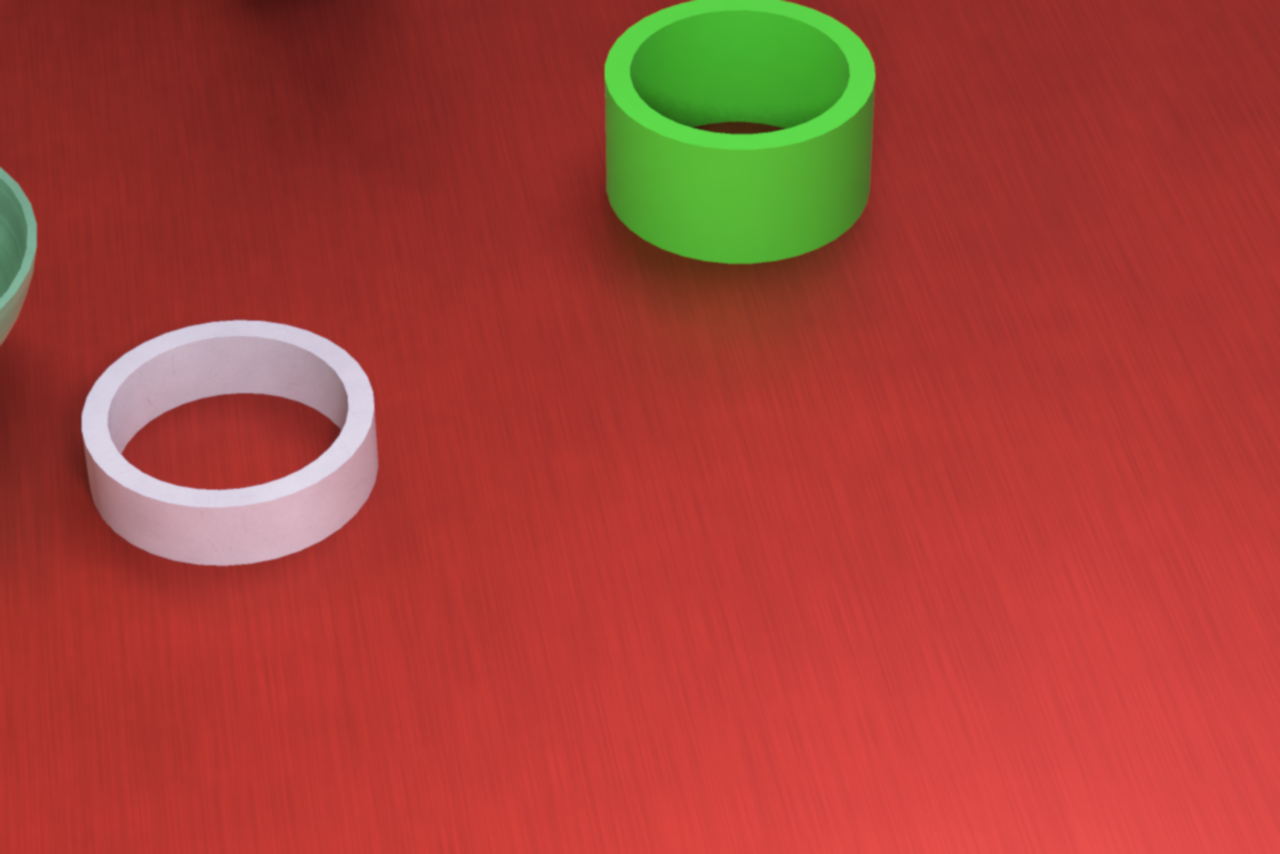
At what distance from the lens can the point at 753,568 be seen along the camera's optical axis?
106.3cm

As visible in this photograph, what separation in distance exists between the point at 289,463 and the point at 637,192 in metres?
0.166

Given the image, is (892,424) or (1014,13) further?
(1014,13)

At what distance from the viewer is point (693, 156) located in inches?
45.51

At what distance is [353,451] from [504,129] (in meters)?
0.212

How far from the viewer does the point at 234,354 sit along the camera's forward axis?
1.119 m

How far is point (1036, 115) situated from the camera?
1248 mm

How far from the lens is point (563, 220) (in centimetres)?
120.1

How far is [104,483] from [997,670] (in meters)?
0.282

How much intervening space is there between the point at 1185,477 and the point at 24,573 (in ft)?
1.204

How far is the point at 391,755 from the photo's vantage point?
1002 millimetres

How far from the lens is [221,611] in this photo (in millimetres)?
1049

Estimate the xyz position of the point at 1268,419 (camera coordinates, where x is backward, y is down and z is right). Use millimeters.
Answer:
(-1116, -2, 204)

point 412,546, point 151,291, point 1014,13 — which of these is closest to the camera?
point 412,546

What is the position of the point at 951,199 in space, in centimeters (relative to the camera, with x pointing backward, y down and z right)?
(-120.9, -8.0, 11.0)

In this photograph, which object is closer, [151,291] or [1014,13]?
[151,291]

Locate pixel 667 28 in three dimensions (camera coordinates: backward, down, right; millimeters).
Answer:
(-1209, -140, 10)

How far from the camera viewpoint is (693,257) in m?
1.183

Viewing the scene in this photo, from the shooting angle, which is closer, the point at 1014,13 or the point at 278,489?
the point at 278,489

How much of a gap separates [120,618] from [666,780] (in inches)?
7.08

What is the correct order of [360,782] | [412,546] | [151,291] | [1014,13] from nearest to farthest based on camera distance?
[360,782] < [412,546] < [151,291] < [1014,13]

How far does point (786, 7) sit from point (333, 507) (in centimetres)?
27.0

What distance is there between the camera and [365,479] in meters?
1.083
